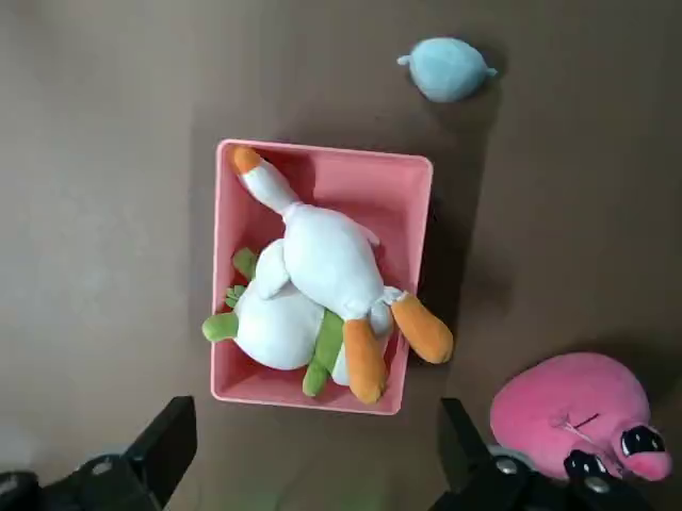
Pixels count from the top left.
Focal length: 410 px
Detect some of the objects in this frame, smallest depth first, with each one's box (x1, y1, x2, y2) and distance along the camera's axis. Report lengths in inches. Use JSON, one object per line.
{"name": "white orange plush duck", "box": [231, 146, 454, 403], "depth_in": 18.3}
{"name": "light blue plush toy", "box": [397, 37, 498, 102], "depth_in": 18.8}
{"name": "white green plush toy", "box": [202, 240, 392, 396], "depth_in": 19.4}
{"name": "pink plush toy", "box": [490, 352, 671, 480], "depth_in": 19.6}
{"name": "pink plastic bin", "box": [211, 139, 433, 414], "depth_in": 22.2}

